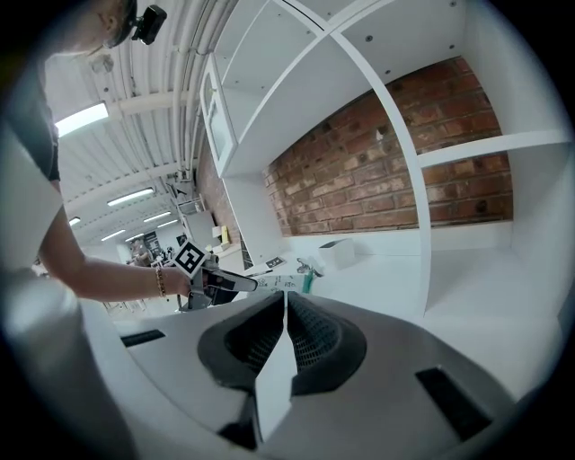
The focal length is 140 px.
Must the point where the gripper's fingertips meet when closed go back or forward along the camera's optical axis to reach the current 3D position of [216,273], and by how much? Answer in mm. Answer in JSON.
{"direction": "forward", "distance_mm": 162}

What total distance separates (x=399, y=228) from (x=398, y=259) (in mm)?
128

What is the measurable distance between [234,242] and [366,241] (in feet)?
6.505

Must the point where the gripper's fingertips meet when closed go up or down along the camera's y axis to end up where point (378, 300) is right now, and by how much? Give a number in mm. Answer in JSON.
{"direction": "down", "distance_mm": 103}

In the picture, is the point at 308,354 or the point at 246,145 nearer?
the point at 308,354

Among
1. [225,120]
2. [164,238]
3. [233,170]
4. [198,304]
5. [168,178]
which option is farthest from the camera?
[164,238]

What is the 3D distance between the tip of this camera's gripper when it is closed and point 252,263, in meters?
1.275

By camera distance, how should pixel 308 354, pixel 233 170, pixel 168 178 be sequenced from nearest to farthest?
pixel 308 354
pixel 233 170
pixel 168 178

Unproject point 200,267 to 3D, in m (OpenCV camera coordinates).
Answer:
(-0.180, 0.081, 0.251)

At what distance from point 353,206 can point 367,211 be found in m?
0.062

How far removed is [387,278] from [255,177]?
772 mm

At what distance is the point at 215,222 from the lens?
2.661 meters

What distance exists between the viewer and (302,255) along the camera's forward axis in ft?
2.221

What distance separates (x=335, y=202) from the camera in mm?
574

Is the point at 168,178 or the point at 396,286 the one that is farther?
the point at 168,178

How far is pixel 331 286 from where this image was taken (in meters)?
0.356

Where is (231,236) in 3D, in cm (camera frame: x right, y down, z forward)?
(-89.7, 13.5, 208.9)

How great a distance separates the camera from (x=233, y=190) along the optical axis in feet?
2.225

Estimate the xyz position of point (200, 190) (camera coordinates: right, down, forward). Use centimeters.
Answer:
(-218.1, -94.5, 303.9)

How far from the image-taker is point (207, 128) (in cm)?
59.2

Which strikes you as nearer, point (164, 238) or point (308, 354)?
point (308, 354)

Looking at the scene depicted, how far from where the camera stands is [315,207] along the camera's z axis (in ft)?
2.176

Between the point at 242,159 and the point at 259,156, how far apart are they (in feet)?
0.263

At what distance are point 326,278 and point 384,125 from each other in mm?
533

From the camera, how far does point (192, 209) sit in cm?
278.5

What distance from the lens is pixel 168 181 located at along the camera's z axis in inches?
116.62

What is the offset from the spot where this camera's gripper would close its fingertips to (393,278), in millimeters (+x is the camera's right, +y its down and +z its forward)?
(272, 73, 170)
